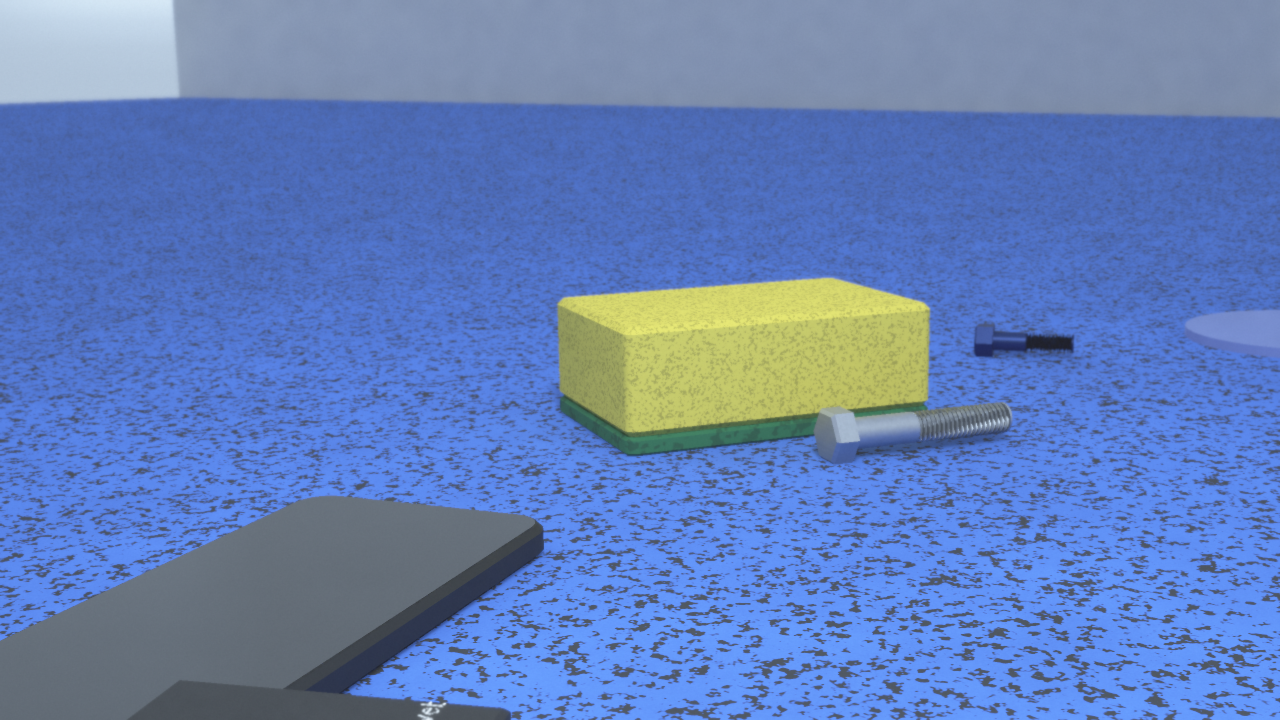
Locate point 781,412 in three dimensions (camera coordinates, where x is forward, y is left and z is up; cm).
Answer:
(49.9, -4.5, -1.7)

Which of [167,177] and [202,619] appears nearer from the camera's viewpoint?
[202,619]

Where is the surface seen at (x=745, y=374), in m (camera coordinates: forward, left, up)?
(0.492, -0.033, -0.005)

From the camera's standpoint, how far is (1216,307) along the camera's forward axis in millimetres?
738

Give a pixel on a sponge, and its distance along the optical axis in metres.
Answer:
(737, 361), 0.490 metres

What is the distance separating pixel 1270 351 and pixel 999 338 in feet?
0.349

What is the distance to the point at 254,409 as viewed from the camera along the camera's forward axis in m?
0.559

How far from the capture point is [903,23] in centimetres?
306.6

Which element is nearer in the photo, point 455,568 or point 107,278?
point 455,568

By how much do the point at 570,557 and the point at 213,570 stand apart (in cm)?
8.6

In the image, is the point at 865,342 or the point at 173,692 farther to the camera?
the point at 865,342

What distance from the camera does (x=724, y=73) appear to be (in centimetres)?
342.9

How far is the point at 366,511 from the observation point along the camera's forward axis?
40.2 centimetres

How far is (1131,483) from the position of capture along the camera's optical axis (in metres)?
0.446

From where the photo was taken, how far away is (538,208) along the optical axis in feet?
4.153

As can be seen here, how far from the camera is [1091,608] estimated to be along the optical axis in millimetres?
348

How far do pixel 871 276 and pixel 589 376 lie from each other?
37.9 centimetres

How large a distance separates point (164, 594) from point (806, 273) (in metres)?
0.575
